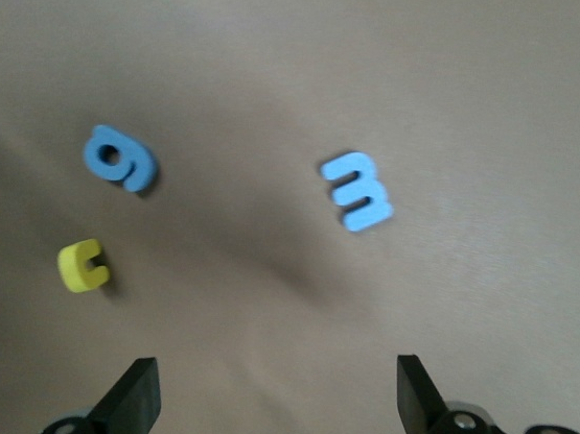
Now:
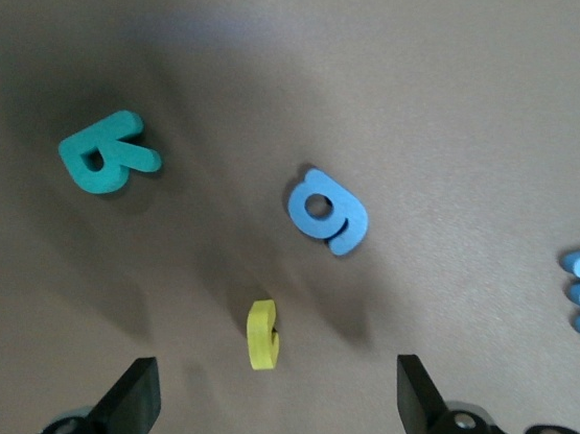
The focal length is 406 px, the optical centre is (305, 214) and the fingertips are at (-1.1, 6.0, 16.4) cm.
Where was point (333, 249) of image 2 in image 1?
[128, 187]
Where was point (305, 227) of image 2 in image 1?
[102, 173]
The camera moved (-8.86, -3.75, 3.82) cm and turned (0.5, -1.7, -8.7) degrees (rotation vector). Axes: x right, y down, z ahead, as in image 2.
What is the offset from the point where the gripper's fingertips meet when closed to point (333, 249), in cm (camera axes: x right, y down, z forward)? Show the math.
Match in image 1: (128, 187)
Lens distortion: small
Corrected for the turn = (128, 187) rotated by (-0.5, 1.7, 8.7) degrees = (148, 166)
Parallax in x = 148 − 333 = -185 px
Pixels from centre = 148 − 305 = -157 px
Depth = (focal length × move right − pixels from centre × move ahead) ÷ parallax = (406 × (-8.86) − (-157) × 3.82) ÷ (-185) = (-3597.16 − (-599.74)) ÷ (-185) = -2997.42 ÷ (-185) = 16.2 cm
Right of the camera = (x − centre x) × depth ÷ focal length = (333 − 305) × 16.2 ÷ 406 = 1.1 cm
Down from the camera = (y − centre y) × depth ÷ focal length = (249 − 214) × 16.2 ÷ 406 = 1.4 cm
From the fingertips = (right, down, depth) − fingertips = (1.1, 1.4, 16.2) − (-1.1, 6.0, 16.4) = (2.2, -4.6, -0.2) cm
If I closed now, would that point be between the fingertips? no
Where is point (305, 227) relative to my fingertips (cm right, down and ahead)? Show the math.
Match in image 1: (102, 173)
Lens distortion: small
Corrected for the turn = (102, 173) rotated by (-0.5, 1.7, 8.7) degrees = (125, 148)
Parallax in x = 125 − 305 = -180 px
Pixels from centre = 125 − 305 = -180 px
Depth = (focal length × move right − pixels from centre × move ahead) ÷ parallax = (406 × (-8.86) − (-180) × 3.82) ÷ (-180) = (-3597.16 − (-687.6)) ÷ (-180) = -2909.56 ÷ (-180) = 16.2 cm
Right of the camera = (x − centre x) × depth ÷ focal length = (305 − 305) × 16.2 ÷ 406 = 0.0 cm
Down from the camera = (y − centre y) × depth ÷ focal length = (227 − 214) × 16.2 ÷ 406 = 0.5 cm
From the fingertips = (right, down, depth) − fingertips = (0.0, 0.5, 16.2) − (-1.1, 6.0, 16.4) = (1.1, -5.5, -0.2) cm
If I closed now, would that point be between the fingertips? no
